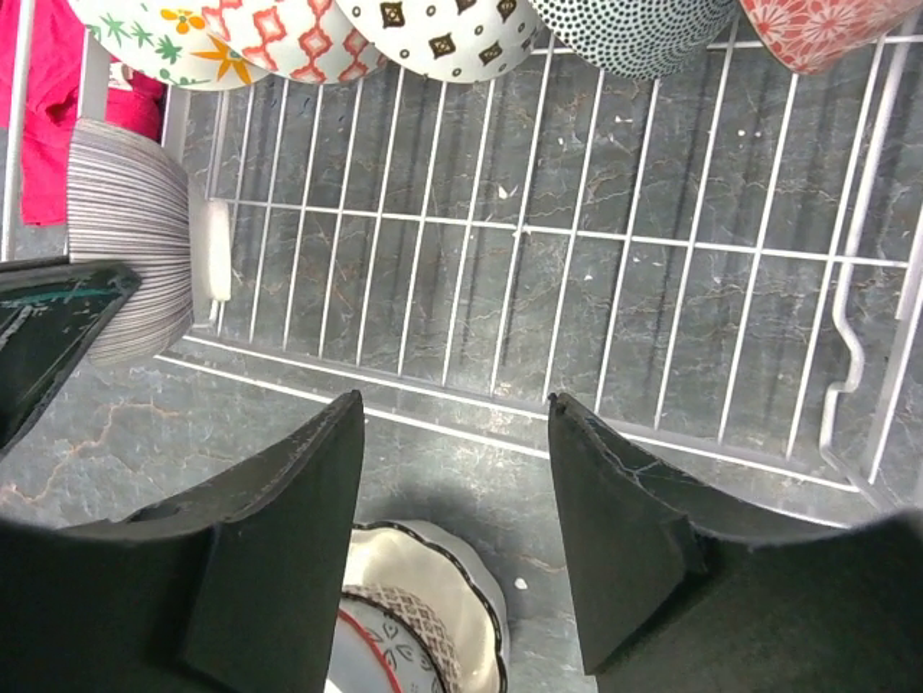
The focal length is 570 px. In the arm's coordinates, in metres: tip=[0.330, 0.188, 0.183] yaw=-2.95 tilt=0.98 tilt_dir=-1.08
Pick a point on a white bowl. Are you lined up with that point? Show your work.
White bowl: pixel (443, 39)
Spot straight below the gripper: (584, 385)
Gap right in the image ≈ -0.035 m
Gap up in the image ≈ 0.144 m
Image right, in the arm's axes = (cos(yaw), sin(yaw)) = (cos(-2.95), sin(-2.95)) = (-0.982, -0.190)
Image up, in the arm's axes = (-sin(yaw), cos(yaw)) = (0.190, -0.982)
Move = gap right * image right + gap up * image up = -0.035 * (-0.982, -0.190) + 0.144 * (0.190, -0.982) = (0.062, -0.135) m
Goal = tip + move = (0.330, 0.188) + (0.062, -0.135) = (0.392, 0.053) m
Length of the move = sqrt(0.062^2 + (-0.135)^2) = 0.149 m
Lined up (within 0.02 m)? 0.149 >= 0.02, so no
